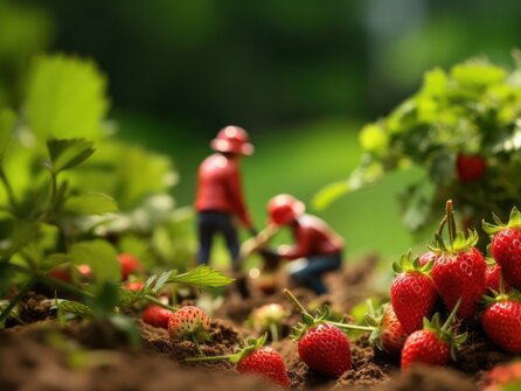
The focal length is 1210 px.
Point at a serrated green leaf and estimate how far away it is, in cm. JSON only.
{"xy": [66, 98], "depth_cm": 62.8}
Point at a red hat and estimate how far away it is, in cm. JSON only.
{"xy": [233, 141], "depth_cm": 59.2}
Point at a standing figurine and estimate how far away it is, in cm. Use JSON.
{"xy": [223, 197], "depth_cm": 58.5}
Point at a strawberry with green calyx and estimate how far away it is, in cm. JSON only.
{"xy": [458, 267], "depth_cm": 43.0}
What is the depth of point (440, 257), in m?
0.436
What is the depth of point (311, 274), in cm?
59.0
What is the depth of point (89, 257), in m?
0.467
